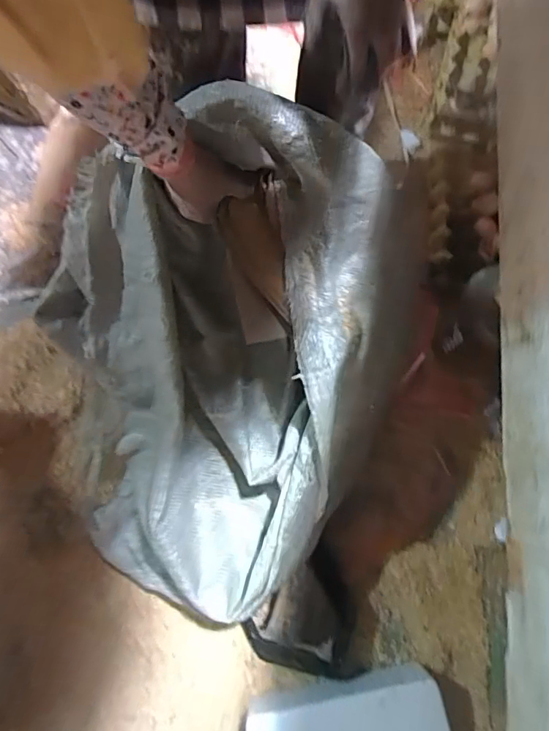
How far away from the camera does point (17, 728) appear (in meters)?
0.74

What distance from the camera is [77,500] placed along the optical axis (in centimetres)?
79.0

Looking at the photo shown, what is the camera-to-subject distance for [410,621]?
767 mm

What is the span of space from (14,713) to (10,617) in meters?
0.12

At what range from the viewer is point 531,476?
250 mm

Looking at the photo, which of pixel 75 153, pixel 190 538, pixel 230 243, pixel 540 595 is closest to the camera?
pixel 540 595

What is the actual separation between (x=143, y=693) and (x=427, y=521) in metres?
0.46

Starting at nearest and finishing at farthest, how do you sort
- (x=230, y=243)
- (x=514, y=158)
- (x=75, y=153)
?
(x=514, y=158) < (x=230, y=243) < (x=75, y=153)

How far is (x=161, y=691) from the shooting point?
744 mm

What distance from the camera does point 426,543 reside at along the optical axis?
0.79 m

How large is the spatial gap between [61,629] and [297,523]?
0.39 metres

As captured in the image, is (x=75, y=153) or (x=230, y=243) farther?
(x=75, y=153)

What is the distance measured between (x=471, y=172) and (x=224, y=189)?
599 mm

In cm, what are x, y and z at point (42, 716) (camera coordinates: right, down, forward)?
(-31.3, 46.5, 74.4)

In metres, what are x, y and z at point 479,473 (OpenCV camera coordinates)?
(0.320, 0.161, 0.811)

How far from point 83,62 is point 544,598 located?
33.4 cm

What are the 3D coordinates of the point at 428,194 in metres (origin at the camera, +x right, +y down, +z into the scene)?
(0.305, -0.342, 0.941)

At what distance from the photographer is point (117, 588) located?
29.96 inches

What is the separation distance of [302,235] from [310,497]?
13.13 inches

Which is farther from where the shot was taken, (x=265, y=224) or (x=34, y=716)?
(x=34, y=716)

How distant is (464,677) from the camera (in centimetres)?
73.9

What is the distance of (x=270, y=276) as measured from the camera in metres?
0.58

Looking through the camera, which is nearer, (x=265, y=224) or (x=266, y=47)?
(x=265, y=224)
